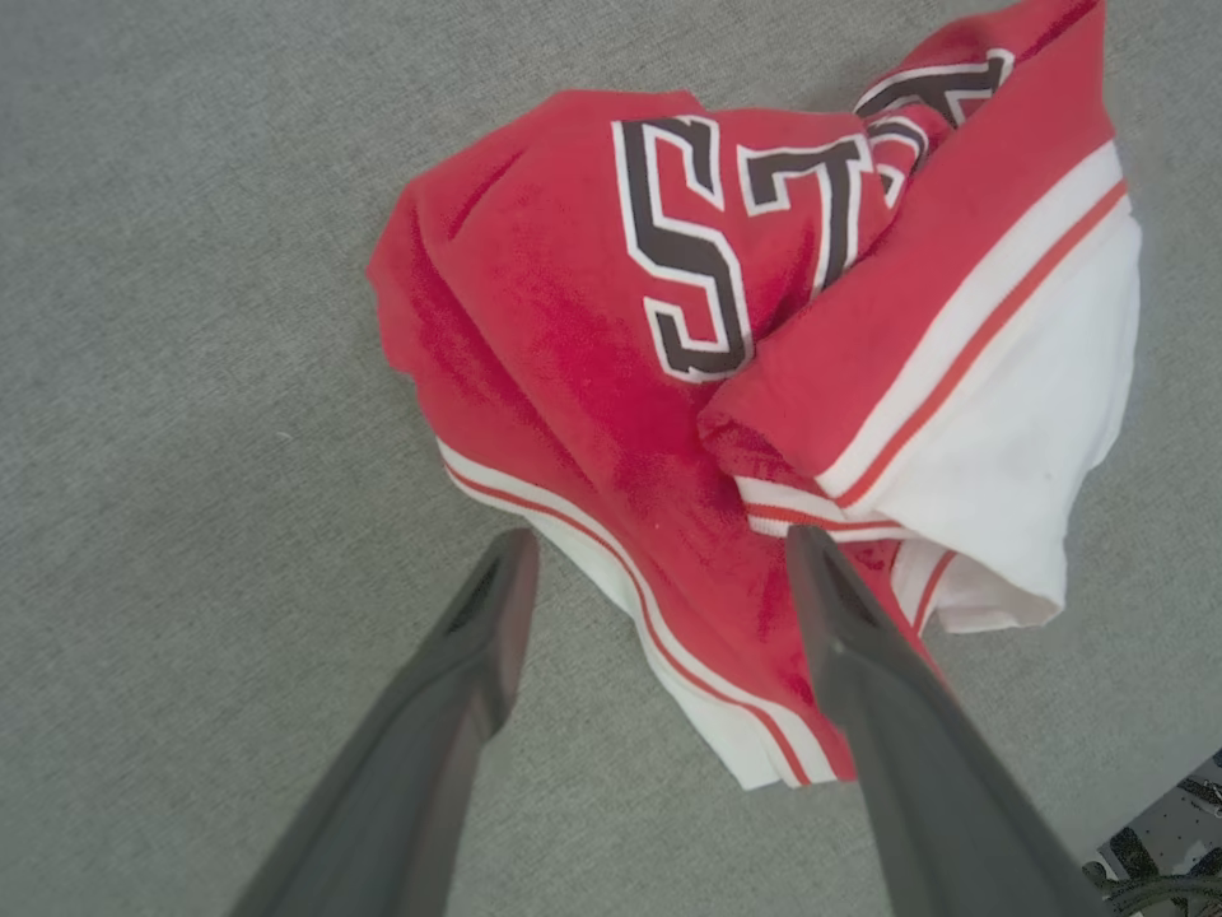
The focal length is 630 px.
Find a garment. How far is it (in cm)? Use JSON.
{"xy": [756, 320], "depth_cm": 13.4}
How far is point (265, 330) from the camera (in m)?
0.179
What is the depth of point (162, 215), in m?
0.179
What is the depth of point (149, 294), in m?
0.177
